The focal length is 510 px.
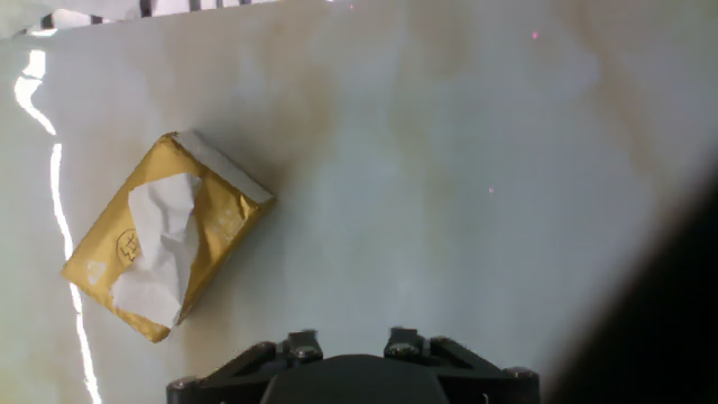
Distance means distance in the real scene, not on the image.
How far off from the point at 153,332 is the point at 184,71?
0.655ft

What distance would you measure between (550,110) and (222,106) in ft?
0.84

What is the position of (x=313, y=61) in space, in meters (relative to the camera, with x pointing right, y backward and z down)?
(-0.038, -0.396, -0.107)

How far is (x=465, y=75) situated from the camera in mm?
393

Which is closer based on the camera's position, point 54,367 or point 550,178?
point 550,178

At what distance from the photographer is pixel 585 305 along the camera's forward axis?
1.370 feet

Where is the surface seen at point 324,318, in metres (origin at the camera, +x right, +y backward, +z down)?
(-0.032, -0.433, 0.103)

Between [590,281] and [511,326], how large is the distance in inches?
2.90

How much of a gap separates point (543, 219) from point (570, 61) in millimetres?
124

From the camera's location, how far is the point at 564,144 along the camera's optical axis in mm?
397

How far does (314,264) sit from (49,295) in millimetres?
230

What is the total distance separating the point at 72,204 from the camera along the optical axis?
16.65 inches

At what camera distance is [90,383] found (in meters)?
0.45

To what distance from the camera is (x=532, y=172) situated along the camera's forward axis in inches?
15.85

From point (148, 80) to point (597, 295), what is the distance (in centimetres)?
40.1

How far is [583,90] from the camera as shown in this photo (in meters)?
0.39

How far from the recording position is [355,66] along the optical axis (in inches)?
15.59

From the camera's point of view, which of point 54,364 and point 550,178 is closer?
point 550,178

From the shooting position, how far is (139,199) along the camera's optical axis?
0.30m

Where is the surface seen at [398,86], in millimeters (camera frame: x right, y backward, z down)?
(29, -397, -87)

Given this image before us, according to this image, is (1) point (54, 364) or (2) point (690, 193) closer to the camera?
(2) point (690, 193)
